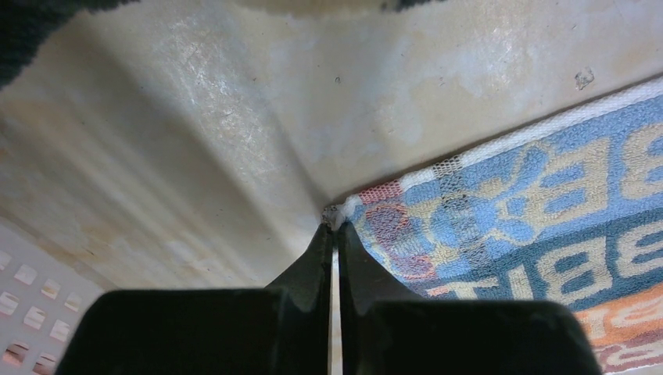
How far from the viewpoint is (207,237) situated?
0.15 meters

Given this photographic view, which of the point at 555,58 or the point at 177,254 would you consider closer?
the point at 555,58

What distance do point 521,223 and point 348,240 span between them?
8.4 cm

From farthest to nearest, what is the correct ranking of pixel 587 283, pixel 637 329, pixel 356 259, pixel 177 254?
pixel 637 329 → pixel 587 283 → pixel 177 254 → pixel 356 259

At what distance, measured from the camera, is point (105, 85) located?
4.15 inches

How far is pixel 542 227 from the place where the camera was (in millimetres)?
152

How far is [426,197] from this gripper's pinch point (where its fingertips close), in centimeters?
4.1

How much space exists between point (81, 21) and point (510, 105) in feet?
0.44

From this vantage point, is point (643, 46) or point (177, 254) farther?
point (177, 254)

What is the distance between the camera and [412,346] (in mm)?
33

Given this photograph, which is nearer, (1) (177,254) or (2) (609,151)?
(2) (609,151)

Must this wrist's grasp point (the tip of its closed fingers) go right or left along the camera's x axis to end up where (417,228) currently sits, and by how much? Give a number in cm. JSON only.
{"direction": "right", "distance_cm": 3.6}

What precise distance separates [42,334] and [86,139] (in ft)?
0.26

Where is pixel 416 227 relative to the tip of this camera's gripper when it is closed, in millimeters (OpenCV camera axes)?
(35, -2, 0)

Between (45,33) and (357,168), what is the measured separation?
0.10m

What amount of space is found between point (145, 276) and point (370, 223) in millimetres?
114

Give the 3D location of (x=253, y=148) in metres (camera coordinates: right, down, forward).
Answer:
(-0.030, -0.014, 0.122)

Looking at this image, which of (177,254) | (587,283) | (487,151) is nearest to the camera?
(487,151)

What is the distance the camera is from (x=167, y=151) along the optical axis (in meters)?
0.12

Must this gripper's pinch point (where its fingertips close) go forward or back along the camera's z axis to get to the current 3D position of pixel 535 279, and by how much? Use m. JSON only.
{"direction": "forward", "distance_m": 0.028}

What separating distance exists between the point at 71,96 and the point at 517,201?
0.17 metres

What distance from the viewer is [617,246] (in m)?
0.16

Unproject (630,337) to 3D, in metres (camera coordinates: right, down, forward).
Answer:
(0.200, 0.102, 0.228)

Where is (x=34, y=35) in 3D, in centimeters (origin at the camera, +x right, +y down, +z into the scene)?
(-8.7, -4.4, 9.6)

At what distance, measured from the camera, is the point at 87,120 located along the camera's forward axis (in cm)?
11.3

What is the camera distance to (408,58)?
105 mm

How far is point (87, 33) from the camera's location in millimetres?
96
